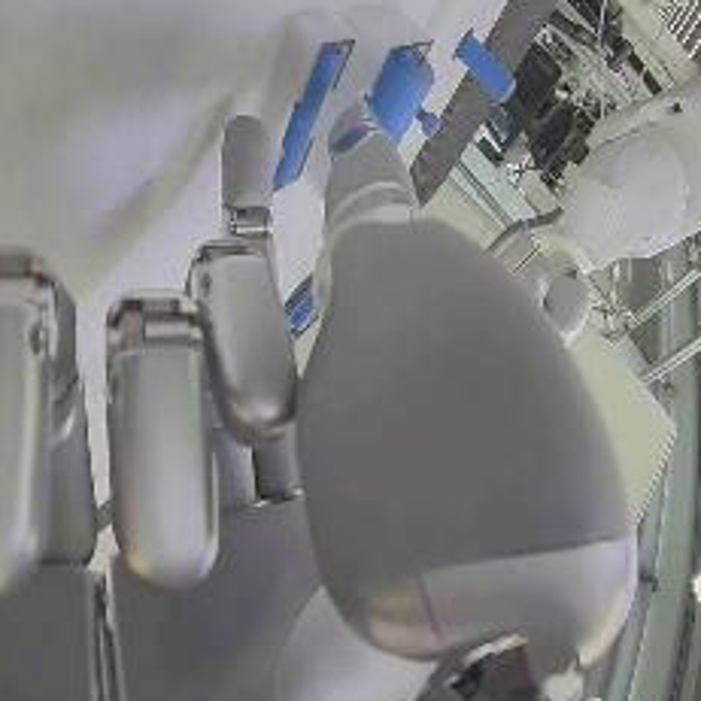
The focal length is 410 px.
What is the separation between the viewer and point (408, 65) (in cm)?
13.6

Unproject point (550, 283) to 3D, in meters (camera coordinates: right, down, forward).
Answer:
(0.183, -0.043, 0.349)

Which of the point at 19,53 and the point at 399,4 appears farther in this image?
the point at 399,4

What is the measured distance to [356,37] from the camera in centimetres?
11.9

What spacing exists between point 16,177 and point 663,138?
434 millimetres

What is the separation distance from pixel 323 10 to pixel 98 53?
7.8cm

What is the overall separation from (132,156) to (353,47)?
7.7 cm

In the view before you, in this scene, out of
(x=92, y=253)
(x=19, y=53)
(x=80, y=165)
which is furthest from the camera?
(x=92, y=253)

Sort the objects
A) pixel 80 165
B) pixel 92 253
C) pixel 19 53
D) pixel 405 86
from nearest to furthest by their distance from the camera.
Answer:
1. pixel 19 53
2. pixel 80 165
3. pixel 92 253
4. pixel 405 86

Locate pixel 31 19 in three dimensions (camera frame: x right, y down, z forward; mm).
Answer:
(-56, -44, 47)

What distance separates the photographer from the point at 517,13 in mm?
331

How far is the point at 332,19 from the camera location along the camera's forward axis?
0.378 ft

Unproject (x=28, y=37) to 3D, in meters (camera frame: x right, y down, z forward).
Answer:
(-0.058, -0.042, 0.049)

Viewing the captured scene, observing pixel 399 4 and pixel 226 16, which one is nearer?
pixel 226 16

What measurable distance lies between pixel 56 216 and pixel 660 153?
41.9 centimetres

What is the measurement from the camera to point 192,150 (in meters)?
0.111

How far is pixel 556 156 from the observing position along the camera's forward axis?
1.563 meters

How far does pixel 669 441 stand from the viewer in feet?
3.613

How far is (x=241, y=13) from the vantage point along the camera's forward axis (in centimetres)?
8.8

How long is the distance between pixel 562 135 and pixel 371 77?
1.766 m

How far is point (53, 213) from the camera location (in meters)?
0.082

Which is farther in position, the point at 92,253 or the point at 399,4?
the point at 399,4

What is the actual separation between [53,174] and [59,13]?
0.032 metres
